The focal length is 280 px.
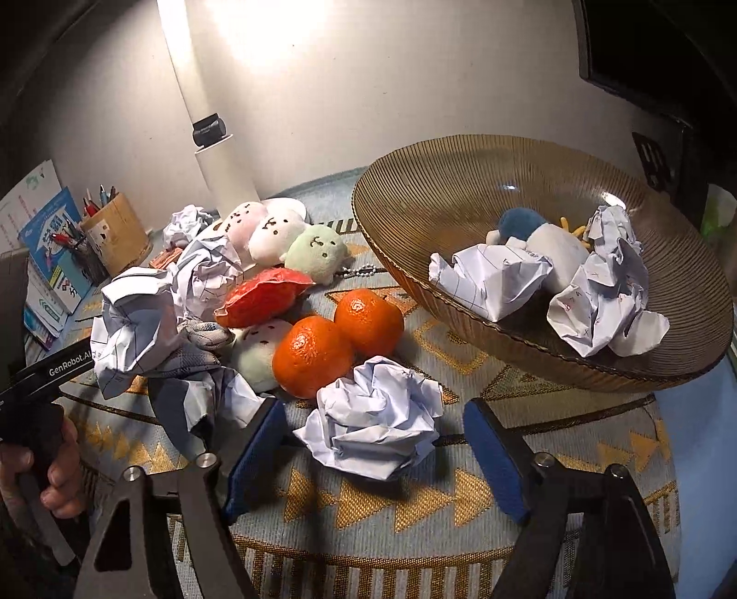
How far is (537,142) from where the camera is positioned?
20.4 cm

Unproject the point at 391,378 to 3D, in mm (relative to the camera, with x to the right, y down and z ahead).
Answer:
(8, 20, 111)

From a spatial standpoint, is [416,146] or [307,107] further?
[307,107]

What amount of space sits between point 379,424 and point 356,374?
0.096ft

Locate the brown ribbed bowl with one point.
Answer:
[460,322]

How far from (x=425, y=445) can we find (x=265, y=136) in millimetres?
351

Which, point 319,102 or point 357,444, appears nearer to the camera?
point 357,444

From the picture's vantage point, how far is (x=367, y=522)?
107 millimetres

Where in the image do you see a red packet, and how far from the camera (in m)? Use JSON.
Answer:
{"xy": [262, 295], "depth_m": 0.132}

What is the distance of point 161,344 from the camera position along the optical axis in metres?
0.086

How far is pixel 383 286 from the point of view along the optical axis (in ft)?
0.664

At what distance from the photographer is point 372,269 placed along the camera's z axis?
21.6 centimetres

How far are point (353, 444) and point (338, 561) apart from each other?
6.3cm

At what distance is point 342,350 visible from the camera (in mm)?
127

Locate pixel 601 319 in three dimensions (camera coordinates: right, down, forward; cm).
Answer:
(11.8, -0.4, 11.1)

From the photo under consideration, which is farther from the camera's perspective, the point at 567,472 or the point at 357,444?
the point at 357,444

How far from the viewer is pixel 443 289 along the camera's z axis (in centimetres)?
15.4

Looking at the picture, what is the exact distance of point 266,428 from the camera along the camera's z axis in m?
0.094

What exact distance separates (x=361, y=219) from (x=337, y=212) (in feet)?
0.570
